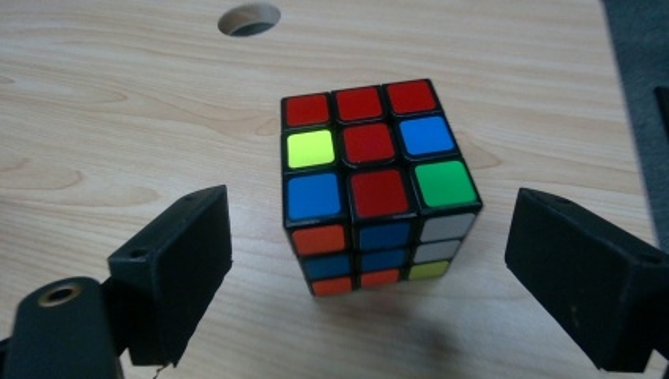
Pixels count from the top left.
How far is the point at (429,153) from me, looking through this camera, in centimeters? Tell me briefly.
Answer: The point at (429,153) is at a depth of 10.5 cm.
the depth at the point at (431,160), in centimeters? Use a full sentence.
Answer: The point at (431,160) has a depth from the camera of 10.5 cm.
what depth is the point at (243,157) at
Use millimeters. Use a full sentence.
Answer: The estimated depth of the point at (243,157) from the camera is 185 mm.
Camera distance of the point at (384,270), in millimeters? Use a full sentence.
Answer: Looking through the camera, the point at (384,270) is about 125 mm away.
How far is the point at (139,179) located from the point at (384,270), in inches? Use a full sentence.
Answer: The actual distance between the point at (139,179) and the point at (384,270) is close to 5.5 in.
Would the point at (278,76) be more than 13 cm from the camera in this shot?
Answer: yes
